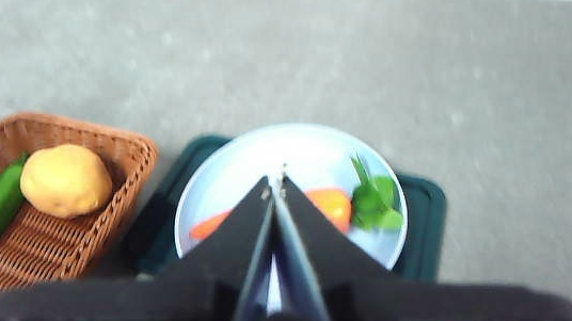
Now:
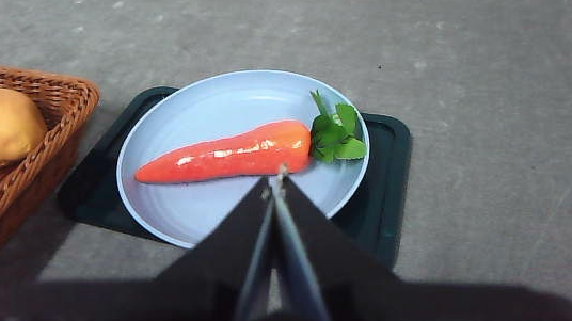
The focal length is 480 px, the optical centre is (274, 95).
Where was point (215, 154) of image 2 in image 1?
hidden
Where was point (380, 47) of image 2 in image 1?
[417, 97]
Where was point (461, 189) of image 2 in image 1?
[492, 259]
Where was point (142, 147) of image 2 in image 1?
[196, 203]
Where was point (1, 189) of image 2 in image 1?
[78, 249]
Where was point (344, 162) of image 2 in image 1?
[382, 230]
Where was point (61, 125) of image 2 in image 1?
[126, 186]
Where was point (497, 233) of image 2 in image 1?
hidden
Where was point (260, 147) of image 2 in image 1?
hidden
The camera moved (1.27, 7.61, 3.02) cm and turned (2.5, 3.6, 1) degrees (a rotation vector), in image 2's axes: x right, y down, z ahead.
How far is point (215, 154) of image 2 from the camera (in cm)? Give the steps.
Same point in image 1: hidden, so can't triangulate
Depth: about 36.9 cm
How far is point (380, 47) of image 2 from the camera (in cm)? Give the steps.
Same point in image 1: (417, 97)
Lens distortion: small
Without the rotation = (417, 97) rotated by (-2.5, -3.6, -1) degrees = (385, 116)
Shift in y = 116 - 47 = 69 px
Pixels from centre = 116 - 95 = 21 px
Depth = (focal length * move down - pixels from centre * move ahead) / shift = (480 * 7.61 - 21 * 3.02) / 69 = (3652.8 - 63.42) / 69 = 3589.38 / 69 = 52.0 cm
